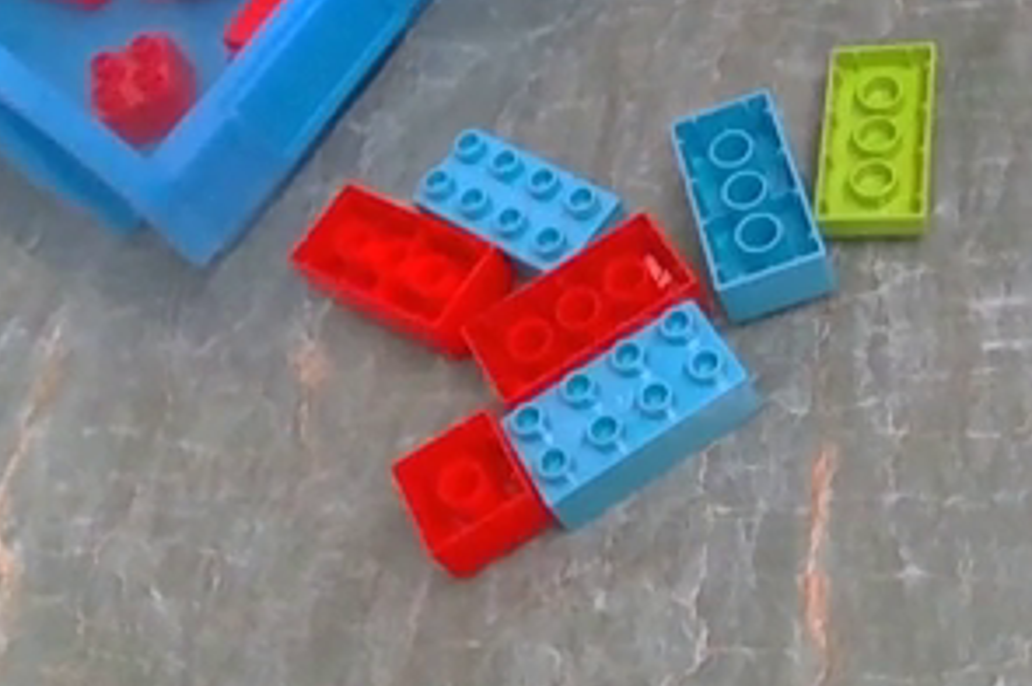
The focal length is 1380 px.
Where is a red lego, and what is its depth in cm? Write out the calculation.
Position in the image: (627, 278)
Endpoints: (485, 368), (672, 252)
Size in pixels = sqrt((672 - 485)**2 + (368 - 252)**2) = 220 px
Real size ~ 6.3 cm
Distance = focal length * real size / size in pixels = 1380 * 6.3 / 220 = 39.5 cm
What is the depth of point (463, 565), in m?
0.372
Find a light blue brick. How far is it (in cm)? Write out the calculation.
Position in the image: (666, 386)
Endpoints: (534, 477), (732, 351)
Size in pixels = sqrt((732 - 534)**2 + (477 - 351)**2) = 235 px
Real size ~ 6.2 cm
Distance = focal length * real size / size in pixels = 1380 * 6.2 / 235 = 36.4 cm
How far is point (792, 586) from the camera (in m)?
0.353
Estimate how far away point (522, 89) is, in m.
0.472
